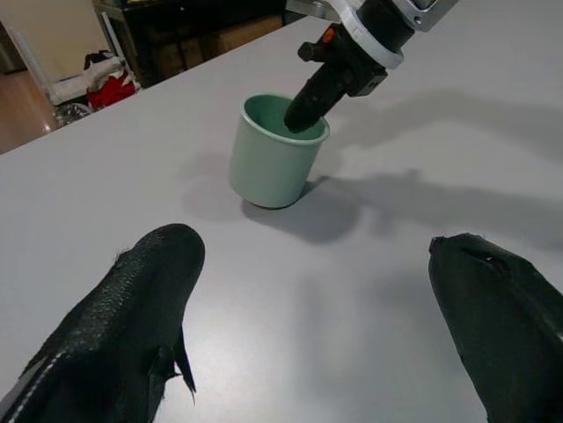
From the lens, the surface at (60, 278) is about 12.0 inches away.
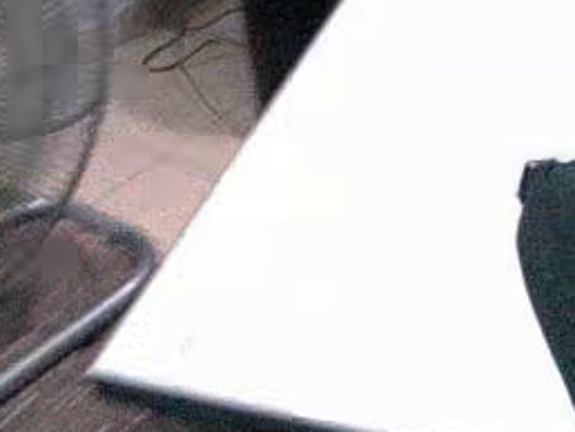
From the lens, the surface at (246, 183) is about 18.3 inches away.
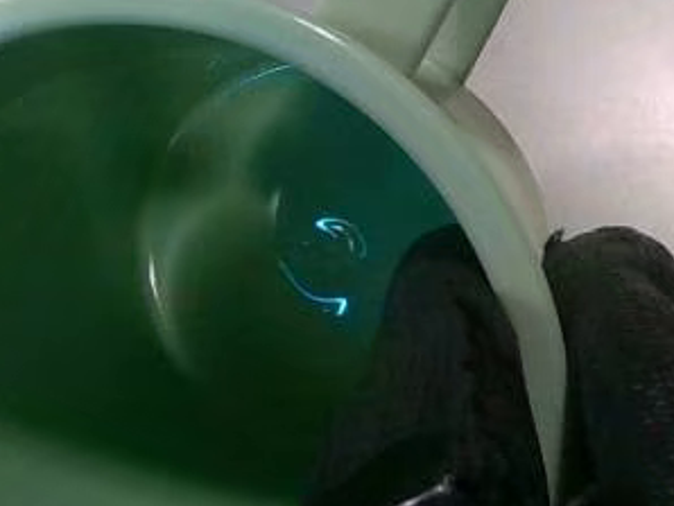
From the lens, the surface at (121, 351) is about 5.9 inches away.
